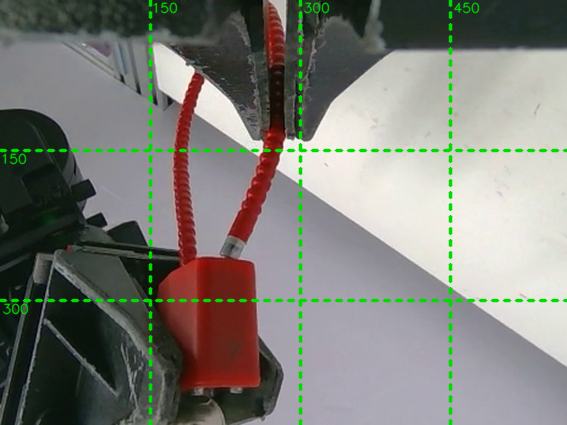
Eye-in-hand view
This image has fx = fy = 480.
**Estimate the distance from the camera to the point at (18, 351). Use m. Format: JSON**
{"result_m": 0.174}

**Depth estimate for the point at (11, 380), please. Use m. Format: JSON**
{"result_m": 0.176}

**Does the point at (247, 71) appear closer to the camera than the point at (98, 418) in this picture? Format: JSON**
{"result": true}

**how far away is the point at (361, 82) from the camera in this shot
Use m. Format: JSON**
{"result_m": 0.386}

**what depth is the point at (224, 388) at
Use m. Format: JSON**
{"result_m": 0.127}

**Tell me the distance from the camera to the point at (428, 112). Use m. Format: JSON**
{"result_m": 0.370}

